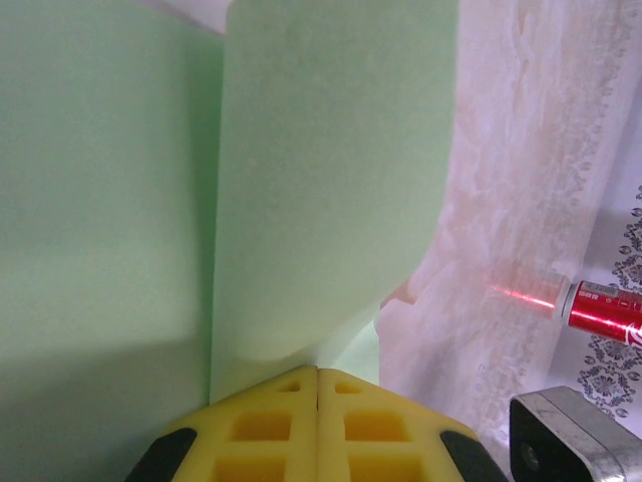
Quick check: how far is the point at (291, 216) from the point at (98, 422)? I need it in mm. Use a full sentence. As the crow flies, the point at (291, 216) to the point at (98, 422) is 43 mm.
Given 300 mm, is the point at (514, 109) nearer the camera than that? Reply YES or NO. YES
The point at (291, 216) and the point at (595, 390): how much farther off is the second one? I need it in mm. Use a full sentence. Along the optical axis, the point at (595, 390) lies beyond the point at (291, 216) by 538 mm.
Please tell me the depth of the point at (98, 422) as seen from the camera. I need it in mm. Use a full sentence. Relative to the camera, the point at (98, 422) sits at a depth of 57 mm.
